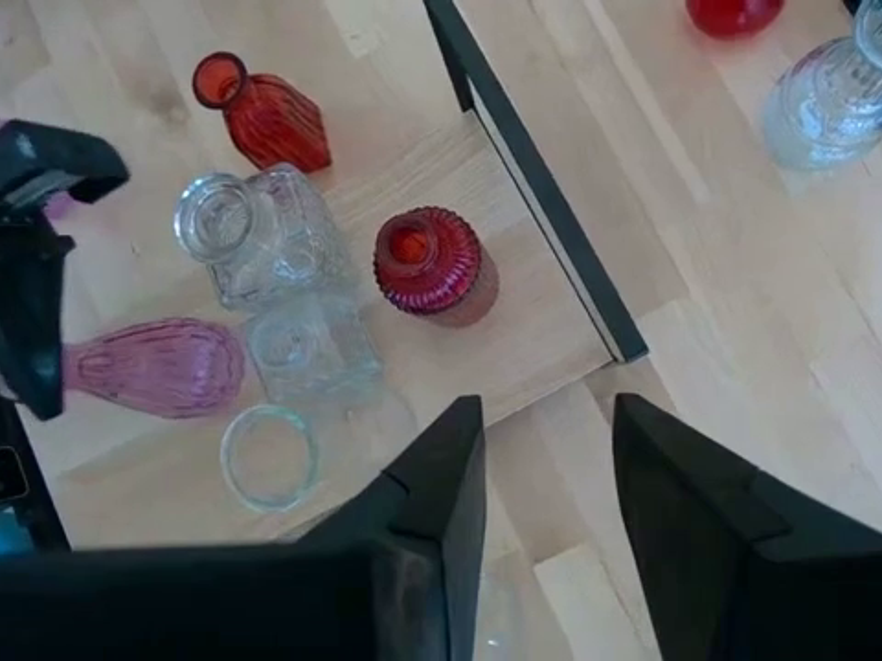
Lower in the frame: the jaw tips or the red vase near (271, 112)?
The jaw tips are lower in the frame.
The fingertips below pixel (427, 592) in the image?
No.
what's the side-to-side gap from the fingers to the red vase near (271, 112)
To line the gripper up with the red vase near (271, 112), it needs to move 154 mm left.
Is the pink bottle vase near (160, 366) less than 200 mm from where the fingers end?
No.
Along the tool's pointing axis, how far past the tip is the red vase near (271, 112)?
Along the tool axis, the red vase near (271, 112) sits beyond the tool tip by 330 mm.
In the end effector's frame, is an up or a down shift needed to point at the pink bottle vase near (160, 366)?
In the end effector's frame, pointing straight at the pink bottle vase near (160, 366) requires the gripper to move down.
